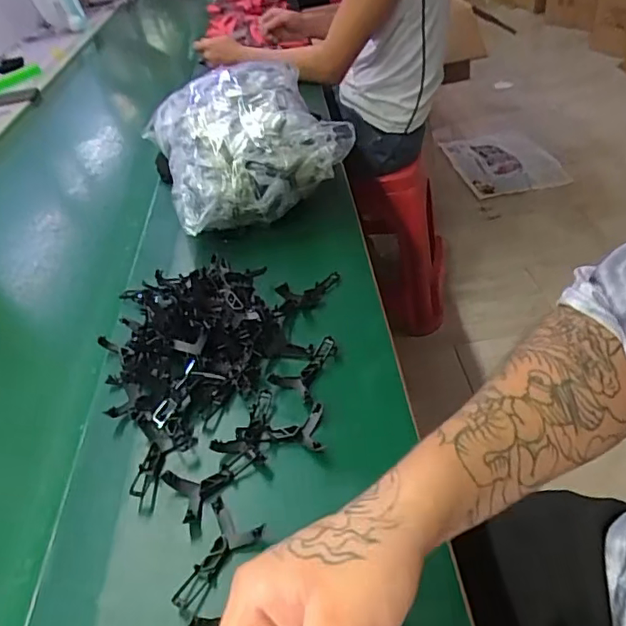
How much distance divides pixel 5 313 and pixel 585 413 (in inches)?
43.60

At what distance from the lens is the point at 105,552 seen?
0.425 m

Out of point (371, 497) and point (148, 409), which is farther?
point (148, 409)

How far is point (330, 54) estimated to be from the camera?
1.045m

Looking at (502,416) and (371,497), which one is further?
(502,416)

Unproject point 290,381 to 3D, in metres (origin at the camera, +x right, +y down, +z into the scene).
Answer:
(-0.021, 0.065, 0.526)

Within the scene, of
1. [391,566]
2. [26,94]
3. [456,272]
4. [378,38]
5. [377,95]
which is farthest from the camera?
[456,272]

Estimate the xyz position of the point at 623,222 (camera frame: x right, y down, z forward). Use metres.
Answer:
(1.006, -0.294, 1.793)

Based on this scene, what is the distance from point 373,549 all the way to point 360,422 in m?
0.231

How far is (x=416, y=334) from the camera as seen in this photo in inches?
60.21

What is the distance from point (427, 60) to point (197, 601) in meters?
1.080

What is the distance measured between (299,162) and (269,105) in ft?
0.259

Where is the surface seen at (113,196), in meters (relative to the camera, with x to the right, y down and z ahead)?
(-0.296, -0.173, 0.821)

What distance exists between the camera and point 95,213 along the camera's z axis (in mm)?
813

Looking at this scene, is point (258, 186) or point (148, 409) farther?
point (258, 186)

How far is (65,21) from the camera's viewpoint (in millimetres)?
1634

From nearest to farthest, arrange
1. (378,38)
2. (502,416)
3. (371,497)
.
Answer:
(371,497) → (502,416) → (378,38)

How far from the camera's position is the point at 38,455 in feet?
4.241

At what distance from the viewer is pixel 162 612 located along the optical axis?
387 millimetres

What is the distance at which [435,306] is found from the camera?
60.17 inches

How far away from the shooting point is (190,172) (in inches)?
25.48

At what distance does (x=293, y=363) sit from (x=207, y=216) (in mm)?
228

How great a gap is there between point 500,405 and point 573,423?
5.0 centimetres
